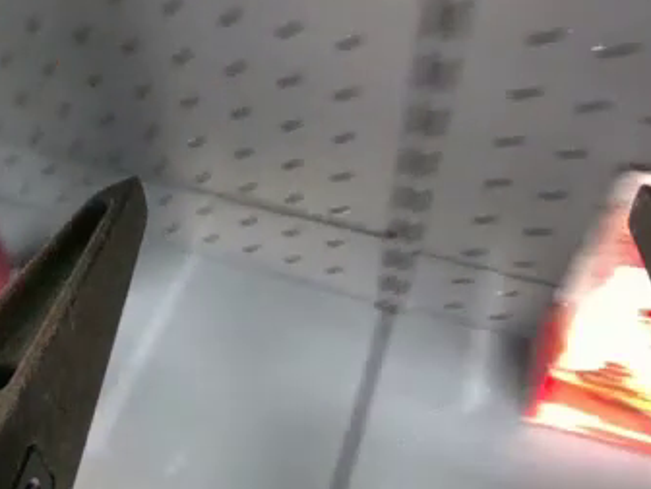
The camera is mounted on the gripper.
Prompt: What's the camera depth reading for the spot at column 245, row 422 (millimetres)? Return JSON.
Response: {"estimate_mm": 340}

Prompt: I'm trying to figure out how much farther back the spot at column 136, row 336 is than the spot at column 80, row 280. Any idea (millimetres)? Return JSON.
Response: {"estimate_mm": 269}

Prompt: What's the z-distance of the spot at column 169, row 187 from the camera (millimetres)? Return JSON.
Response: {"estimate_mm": 359}

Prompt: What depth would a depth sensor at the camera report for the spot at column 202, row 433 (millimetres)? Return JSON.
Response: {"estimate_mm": 334}

